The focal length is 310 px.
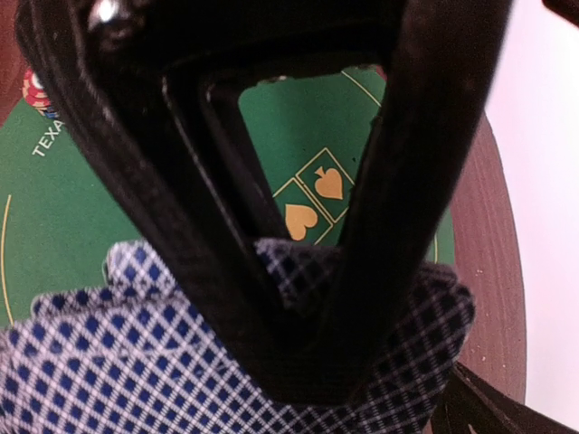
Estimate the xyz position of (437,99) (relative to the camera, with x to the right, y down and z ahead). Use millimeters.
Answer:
(13, -11, 25)

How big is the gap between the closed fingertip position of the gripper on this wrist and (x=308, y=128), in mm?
223

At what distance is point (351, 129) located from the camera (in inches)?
11.46

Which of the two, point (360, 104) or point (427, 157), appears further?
point (360, 104)

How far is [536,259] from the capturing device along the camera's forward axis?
15.97 inches

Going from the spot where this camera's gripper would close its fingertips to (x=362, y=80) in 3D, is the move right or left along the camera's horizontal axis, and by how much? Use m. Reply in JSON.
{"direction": "right", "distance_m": 0.073}

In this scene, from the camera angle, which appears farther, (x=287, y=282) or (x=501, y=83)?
(x=501, y=83)

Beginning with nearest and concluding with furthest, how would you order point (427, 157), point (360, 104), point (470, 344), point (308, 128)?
point (427, 157) < point (308, 128) < point (360, 104) < point (470, 344)

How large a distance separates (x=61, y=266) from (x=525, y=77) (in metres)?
0.609

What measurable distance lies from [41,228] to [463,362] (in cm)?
48.5

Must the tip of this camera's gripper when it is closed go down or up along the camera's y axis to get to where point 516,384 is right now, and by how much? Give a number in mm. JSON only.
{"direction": "down", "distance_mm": 266}

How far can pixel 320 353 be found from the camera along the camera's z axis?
4.4cm

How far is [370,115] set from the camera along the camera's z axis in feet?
0.998

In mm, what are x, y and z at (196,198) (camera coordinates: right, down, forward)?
(-13, -2, 39)

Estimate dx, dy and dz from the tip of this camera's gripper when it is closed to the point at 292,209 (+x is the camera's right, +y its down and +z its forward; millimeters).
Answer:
(-3, -59, 164)

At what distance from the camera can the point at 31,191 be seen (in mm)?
169

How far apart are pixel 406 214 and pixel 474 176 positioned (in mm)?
431

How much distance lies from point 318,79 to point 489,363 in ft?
1.528

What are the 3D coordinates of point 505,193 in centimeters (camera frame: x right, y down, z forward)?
(34.7, -3.5, 42.2)

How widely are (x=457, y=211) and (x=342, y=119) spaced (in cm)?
19.5

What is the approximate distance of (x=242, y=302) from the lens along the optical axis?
4.1 cm

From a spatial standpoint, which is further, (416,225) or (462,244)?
(462,244)

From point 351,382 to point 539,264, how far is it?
544 mm

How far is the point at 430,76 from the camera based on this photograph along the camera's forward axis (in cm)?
2.4

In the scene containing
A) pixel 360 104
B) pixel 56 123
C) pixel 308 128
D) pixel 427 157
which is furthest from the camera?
pixel 360 104

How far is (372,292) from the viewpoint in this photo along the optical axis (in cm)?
3.8

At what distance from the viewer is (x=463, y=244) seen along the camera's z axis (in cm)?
35.4
